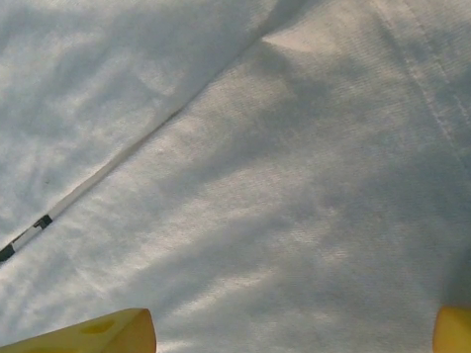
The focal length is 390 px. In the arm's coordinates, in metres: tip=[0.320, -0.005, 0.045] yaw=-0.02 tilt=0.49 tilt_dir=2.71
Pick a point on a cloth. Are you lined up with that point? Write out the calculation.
Cloth: at (361, 165)
Going straight down, the gripper lands at: (339, 267)
Error right in the picture ~ 0.006 m
Error up in the picture ~ 0.033 m
Picture right, in the arm's axes = (cos(yaw), sin(yaw)) = (cos(-0.02), sin(-0.02)) = (1.000, -0.020)
Picture up, in the arm's axes = (-sin(yaw), cos(yaw)) = (0.020, 1.000)
Move = error right * picture right + error up * picture up = 0.006 * (1.000, -0.020) + 0.033 * (0.020, 1.000) = (0.007, 0.033) m
New position = tip + move = (0.320, -0.005) + (0.007, 0.033) = (0.327, 0.028) m
Length of the move = sqrt(0.007**2 + 0.033**2) = 0.034 m
Lined up (within 0.02 m)? 0.034 >= 0.02, so no
